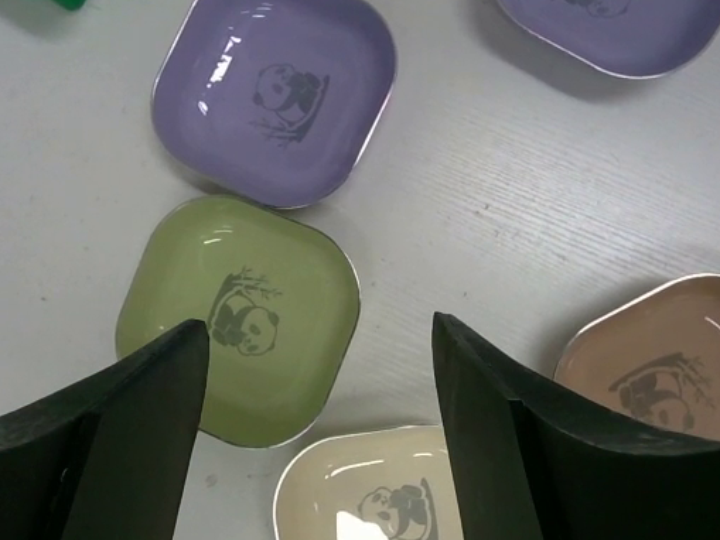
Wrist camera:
the tan-pink plate observed depth (centimetres) = 35
can see the lavender plate = Yes.
the cream plate at (372, 508) ↔ the spot at pixel (364, 86) distance (centimetres) = 28
which nearer the spot at pixel (81, 79) vs the spot at pixel (517, 412) = spot at pixel (517, 412)
pale green plate in frame = Yes.
